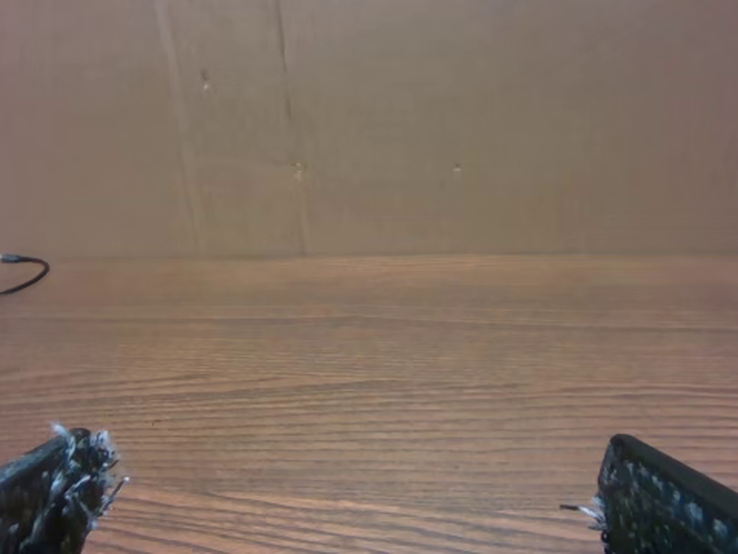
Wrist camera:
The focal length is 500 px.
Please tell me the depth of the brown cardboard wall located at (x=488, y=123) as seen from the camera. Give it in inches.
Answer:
~22.3 inches.
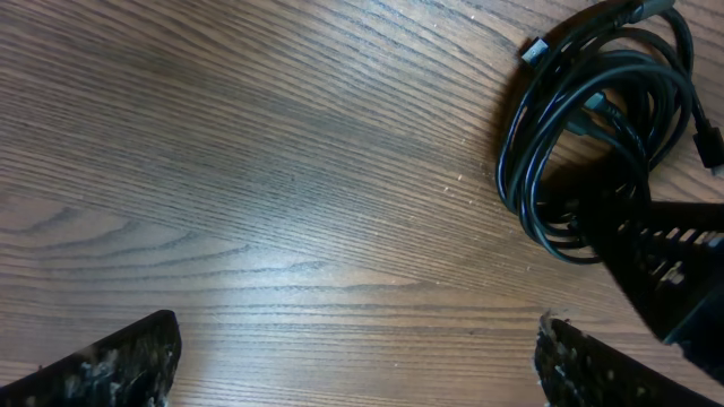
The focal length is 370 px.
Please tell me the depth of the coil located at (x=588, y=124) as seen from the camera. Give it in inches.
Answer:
~8.0 inches.
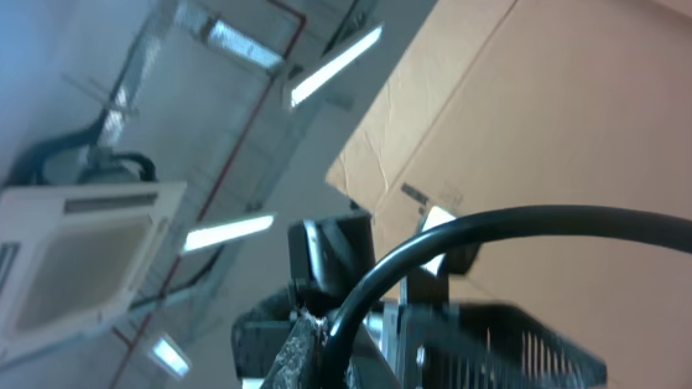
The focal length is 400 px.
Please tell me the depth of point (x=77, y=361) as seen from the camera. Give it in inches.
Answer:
~109.9 inches.
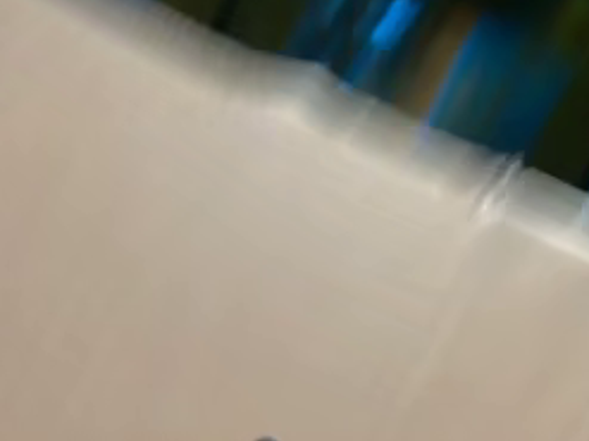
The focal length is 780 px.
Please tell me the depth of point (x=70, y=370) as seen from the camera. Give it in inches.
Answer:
~21.9 inches.
